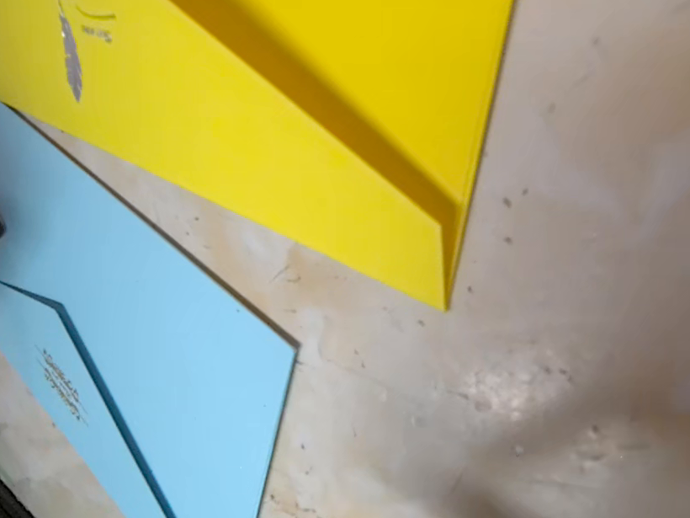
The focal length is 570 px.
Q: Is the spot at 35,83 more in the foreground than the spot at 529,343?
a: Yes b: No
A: b
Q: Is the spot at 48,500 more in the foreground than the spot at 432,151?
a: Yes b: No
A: b
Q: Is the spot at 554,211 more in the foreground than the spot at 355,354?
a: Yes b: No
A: a
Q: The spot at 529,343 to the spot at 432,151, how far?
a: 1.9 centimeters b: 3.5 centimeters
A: b
